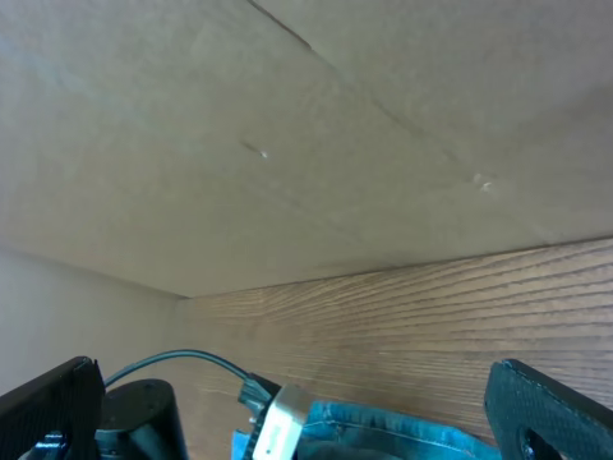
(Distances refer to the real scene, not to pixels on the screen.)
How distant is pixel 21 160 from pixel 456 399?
45.1 cm

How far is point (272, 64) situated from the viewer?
0.697ft

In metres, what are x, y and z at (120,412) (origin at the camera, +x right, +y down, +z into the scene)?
(-0.119, 0.117, 0.261)

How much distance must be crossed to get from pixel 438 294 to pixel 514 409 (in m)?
0.29

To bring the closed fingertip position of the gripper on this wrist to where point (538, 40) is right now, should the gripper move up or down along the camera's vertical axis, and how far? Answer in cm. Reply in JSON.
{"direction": "up", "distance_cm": 11.0}

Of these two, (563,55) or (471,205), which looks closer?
(563,55)

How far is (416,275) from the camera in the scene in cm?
39.3

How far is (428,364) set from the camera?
34.1 centimetres

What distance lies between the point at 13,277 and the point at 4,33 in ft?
2.60

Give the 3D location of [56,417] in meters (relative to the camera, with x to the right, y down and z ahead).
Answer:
(-0.047, 0.035, 0.076)

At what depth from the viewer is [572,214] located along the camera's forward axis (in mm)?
265

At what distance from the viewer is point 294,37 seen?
7.65 inches

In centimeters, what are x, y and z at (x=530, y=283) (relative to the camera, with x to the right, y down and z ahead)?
(16.0, 3.8, 29.9)

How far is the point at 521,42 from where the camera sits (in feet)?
0.55

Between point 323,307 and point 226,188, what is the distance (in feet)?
0.68

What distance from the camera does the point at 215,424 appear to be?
0.60 meters

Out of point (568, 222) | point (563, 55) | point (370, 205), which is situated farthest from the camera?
point (370, 205)

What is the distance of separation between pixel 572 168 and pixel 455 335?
0.16 metres

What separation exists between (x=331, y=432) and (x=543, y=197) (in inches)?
10.58

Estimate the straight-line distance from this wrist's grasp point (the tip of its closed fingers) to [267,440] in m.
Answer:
0.18

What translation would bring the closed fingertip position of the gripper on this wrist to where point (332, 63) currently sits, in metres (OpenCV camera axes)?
(0.016, -0.116, 0.107)

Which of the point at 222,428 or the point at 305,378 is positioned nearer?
the point at 305,378

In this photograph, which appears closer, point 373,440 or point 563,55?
point 563,55

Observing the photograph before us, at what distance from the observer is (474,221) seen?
0.991 feet

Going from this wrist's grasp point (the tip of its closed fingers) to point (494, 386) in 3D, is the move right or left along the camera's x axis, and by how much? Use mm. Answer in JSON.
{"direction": "right", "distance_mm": 45}

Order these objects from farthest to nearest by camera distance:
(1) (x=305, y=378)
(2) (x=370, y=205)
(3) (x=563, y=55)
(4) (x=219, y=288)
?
(4) (x=219, y=288) > (1) (x=305, y=378) > (2) (x=370, y=205) > (3) (x=563, y=55)

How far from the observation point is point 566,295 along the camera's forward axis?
0.28 meters
